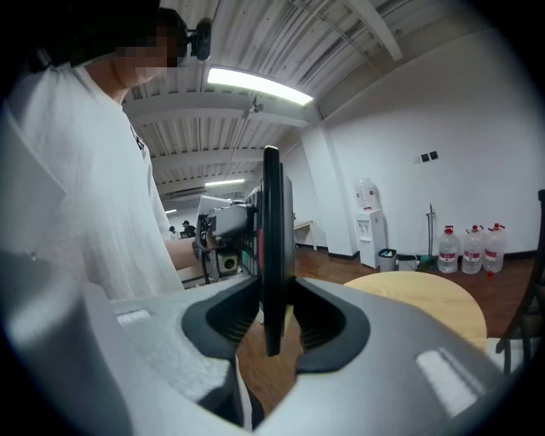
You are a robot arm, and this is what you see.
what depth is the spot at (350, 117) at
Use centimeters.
About 149.2 cm
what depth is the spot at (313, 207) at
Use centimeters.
About 262.8 cm
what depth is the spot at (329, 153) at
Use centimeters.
About 183.1 cm
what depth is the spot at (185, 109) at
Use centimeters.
About 109.5 cm
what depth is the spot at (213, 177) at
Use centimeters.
About 396.8 cm
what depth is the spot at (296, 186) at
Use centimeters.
About 291.5 cm
